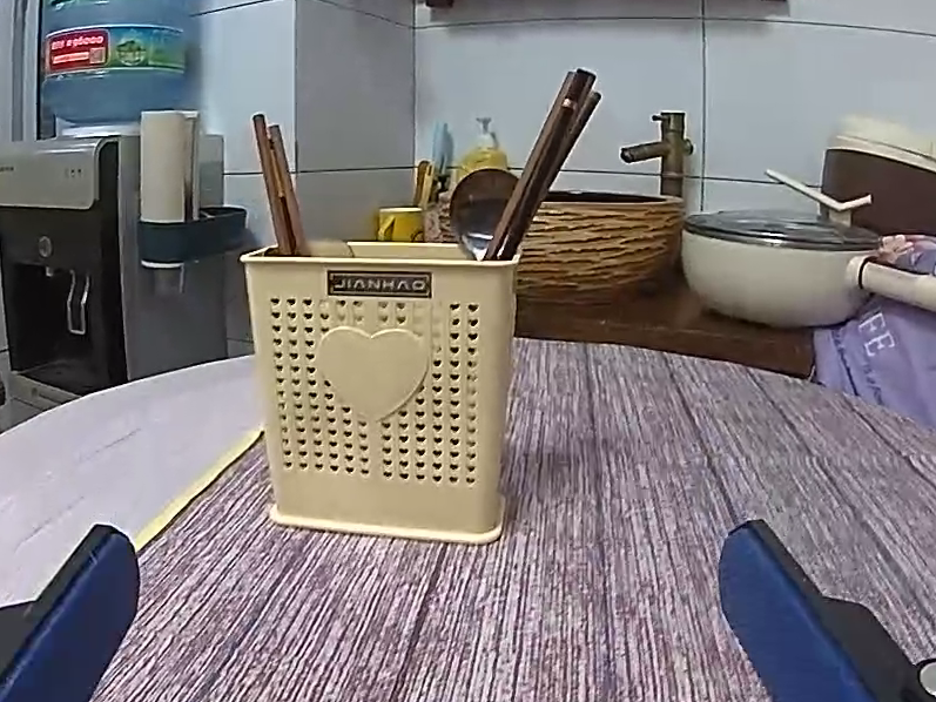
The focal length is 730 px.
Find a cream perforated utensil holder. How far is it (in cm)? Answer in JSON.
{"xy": [384, 351], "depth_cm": 36.4}
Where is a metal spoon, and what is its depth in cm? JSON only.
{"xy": [476, 203], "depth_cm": 39.6}
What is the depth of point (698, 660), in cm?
27.0
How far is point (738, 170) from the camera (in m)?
1.205
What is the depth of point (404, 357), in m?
0.363
